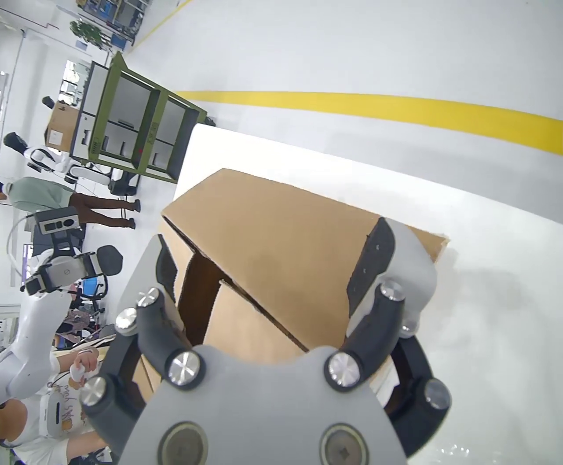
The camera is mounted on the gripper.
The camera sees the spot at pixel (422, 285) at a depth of 3 in.
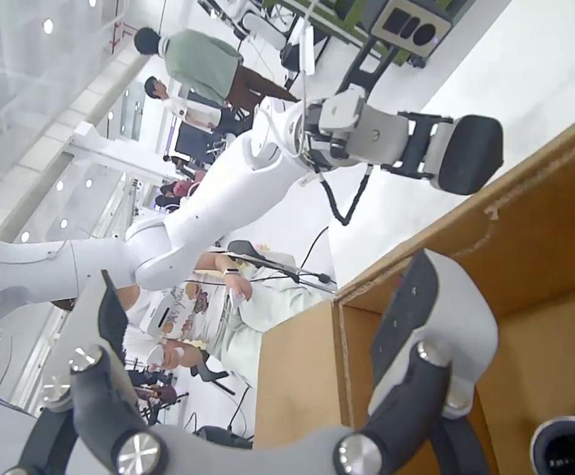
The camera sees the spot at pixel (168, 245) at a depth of 16 in.
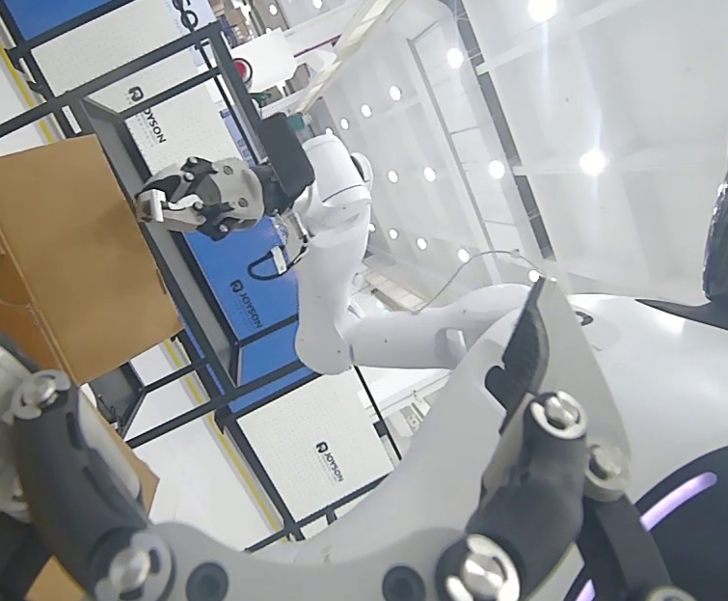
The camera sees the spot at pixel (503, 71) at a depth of 185 in.
